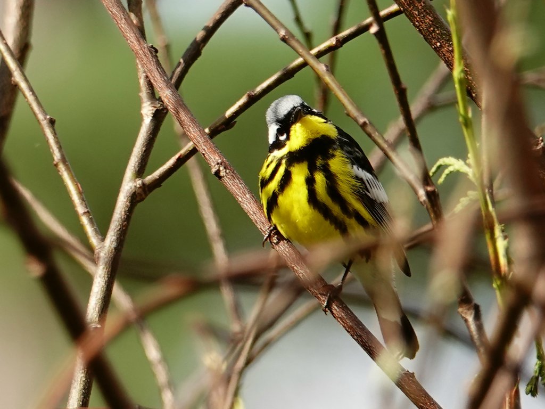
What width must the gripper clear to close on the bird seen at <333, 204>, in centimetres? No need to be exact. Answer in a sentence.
To grasp the bird seen at <333, 204>, the gripper must open about 5 cm.
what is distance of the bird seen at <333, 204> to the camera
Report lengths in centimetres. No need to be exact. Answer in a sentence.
As far as I can tell, the bird seen at <333, 204> is 46 cm from the camera.
